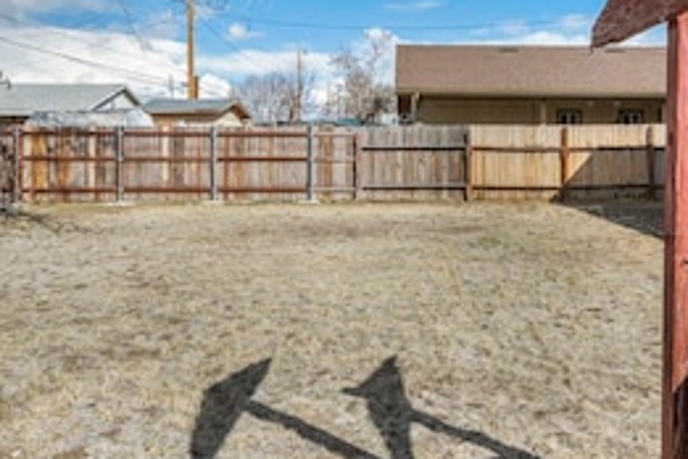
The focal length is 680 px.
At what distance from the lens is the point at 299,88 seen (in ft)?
127

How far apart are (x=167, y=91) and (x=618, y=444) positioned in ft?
135

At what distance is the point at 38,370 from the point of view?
4.27 metres

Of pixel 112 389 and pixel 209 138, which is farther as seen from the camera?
pixel 209 138

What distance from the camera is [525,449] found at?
10.2 feet

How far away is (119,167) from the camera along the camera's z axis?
45.3ft

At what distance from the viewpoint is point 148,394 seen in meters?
3.89

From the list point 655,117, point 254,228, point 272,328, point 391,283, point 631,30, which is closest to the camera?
point 631,30

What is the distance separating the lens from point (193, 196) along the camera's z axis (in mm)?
13871

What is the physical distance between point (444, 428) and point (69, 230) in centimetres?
826

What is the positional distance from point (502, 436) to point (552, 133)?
1134cm

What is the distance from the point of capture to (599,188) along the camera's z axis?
1360 centimetres

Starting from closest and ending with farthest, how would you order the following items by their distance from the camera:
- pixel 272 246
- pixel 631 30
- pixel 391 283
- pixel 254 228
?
1. pixel 631 30
2. pixel 391 283
3. pixel 272 246
4. pixel 254 228

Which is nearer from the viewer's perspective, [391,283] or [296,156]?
[391,283]

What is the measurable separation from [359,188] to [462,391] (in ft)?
33.7

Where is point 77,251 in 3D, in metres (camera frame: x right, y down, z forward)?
(-3.13, 0.20, 8.45)

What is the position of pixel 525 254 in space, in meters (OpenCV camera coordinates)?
(2.13, 0.25, 7.74)

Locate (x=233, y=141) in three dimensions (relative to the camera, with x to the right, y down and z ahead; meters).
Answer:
(-2.17, -1.86, 13.67)

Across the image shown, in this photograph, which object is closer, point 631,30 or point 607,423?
point 631,30

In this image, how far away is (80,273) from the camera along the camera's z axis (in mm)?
7162

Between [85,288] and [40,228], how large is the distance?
469cm

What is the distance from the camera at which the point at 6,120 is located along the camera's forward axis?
26666 millimetres

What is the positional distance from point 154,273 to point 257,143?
6940 mm
